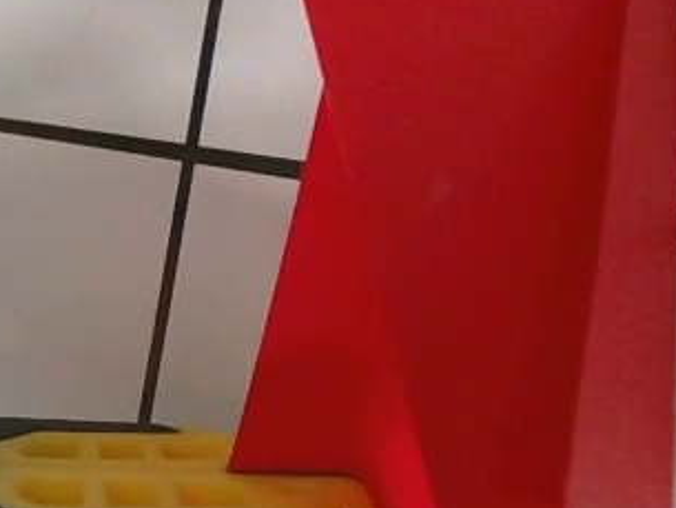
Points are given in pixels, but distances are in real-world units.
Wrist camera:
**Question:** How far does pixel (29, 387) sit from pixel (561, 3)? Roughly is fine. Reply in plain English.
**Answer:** The estimated distance from pixel (29, 387) to pixel (561, 3) is 16 cm.

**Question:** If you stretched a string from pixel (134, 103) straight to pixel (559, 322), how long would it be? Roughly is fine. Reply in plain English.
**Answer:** The 3D distance between pixel (134, 103) and pixel (559, 322) comes to 12 cm.

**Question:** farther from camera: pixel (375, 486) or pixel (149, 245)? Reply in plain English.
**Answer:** Of pixel (375, 486) and pixel (149, 245), the one farther from the camera is pixel (149, 245).

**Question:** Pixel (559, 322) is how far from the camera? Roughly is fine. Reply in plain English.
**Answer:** The distance between the camera and pixel (559, 322) comes out to 13 cm.

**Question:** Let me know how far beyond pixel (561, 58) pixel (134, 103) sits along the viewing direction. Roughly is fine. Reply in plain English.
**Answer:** Subtracting the depth of pixel (561, 58) from that of pixel (134, 103) gives 7 cm.

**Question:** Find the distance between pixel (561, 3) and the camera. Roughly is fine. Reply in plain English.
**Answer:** The distance between the camera and pixel (561, 3) comes out to 14 cm.

